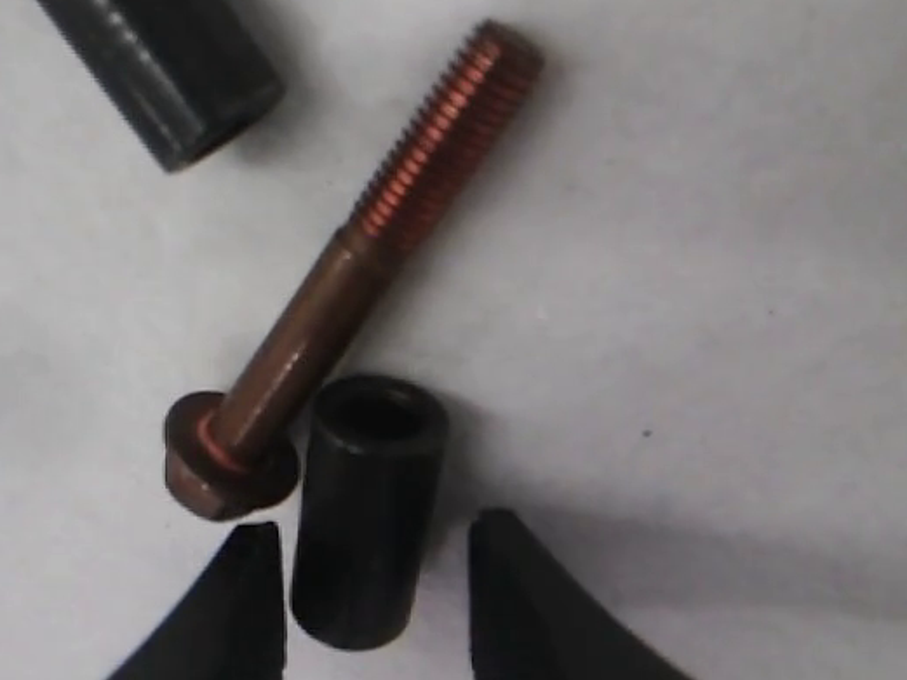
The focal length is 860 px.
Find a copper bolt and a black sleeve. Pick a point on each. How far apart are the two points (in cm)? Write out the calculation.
Copper bolt: at (347, 305), depth ≈ 10.1 cm
Black sleeve: at (368, 515), depth ≈ 10.3 cm
Difference across the image ≈ 2.5 cm
Depth difference = 10.3 - 10.1 = 0.2 cm
Straight-line distance = √(difference across the image² + depth difference²) = √(2.5² + 0.2²) = 2.5 cm
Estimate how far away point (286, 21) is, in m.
0.098
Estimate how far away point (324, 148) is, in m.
0.102
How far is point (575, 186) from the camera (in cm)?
9.5
